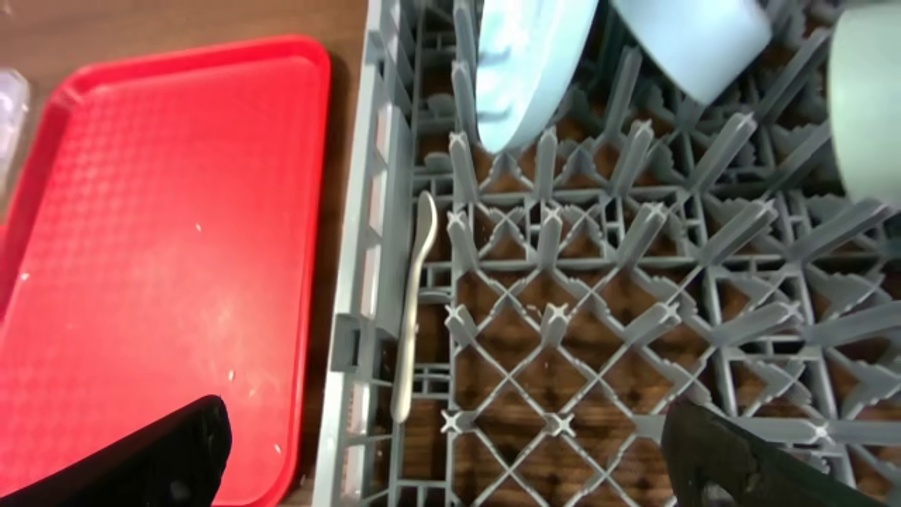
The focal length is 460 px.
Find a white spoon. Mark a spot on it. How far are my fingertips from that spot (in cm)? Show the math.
Where the fingertips would meet: pixel (445, 419), depth: about 9.5 cm
White spoon: pixel (413, 304), depth: about 30.5 cm
Forward = object depth - fingertip depth = 30.5 - 9.5 = 21.0 cm
Right of the fingertips: about -2.2 cm
Down from the fingertips: about 0.0 cm
Distance = sqrt(forward^2 + right^2 + down^2) = sqrt(21.0^2 + (-2.2)^2 + 0.0^2) = 21.1 cm
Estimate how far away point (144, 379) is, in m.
0.347
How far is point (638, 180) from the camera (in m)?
0.332
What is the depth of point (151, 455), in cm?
7.0
